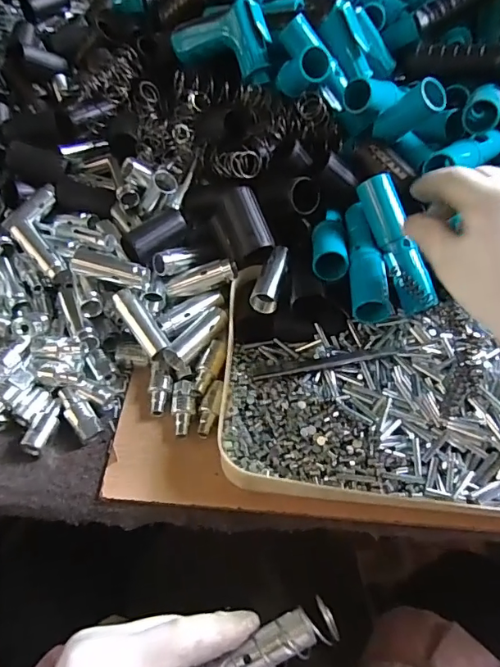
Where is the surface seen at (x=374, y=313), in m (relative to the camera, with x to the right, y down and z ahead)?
(0.100, -0.016, 0.391)

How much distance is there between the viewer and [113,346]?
18.11 inches

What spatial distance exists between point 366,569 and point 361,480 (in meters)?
0.621

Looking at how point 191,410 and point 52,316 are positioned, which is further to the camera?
point 52,316

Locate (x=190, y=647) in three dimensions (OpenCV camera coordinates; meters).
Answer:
(-0.030, 0.157, 0.237)

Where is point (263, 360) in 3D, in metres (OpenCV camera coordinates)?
(0.012, 0.025, 0.430)

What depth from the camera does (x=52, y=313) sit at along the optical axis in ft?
1.579

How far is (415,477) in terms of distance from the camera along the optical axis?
0.352m

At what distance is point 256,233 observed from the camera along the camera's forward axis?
433 mm

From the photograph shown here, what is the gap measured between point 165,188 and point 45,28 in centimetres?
36.9

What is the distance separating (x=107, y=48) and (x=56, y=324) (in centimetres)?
36.1

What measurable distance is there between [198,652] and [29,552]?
0.375m

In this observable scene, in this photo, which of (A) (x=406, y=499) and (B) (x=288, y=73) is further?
(B) (x=288, y=73)

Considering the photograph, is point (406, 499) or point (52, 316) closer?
point (406, 499)

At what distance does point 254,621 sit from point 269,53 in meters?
0.493

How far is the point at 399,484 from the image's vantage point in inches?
13.87

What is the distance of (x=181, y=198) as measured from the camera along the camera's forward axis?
51.4 cm

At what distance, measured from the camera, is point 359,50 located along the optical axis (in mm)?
488

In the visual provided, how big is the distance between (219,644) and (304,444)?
6.09 inches

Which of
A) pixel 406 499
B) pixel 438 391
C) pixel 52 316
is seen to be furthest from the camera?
pixel 52 316

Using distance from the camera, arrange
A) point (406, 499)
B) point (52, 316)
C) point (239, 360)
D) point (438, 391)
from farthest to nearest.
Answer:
point (52, 316)
point (239, 360)
point (438, 391)
point (406, 499)

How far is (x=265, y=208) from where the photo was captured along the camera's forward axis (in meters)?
0.479

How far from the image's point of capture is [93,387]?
424 mm
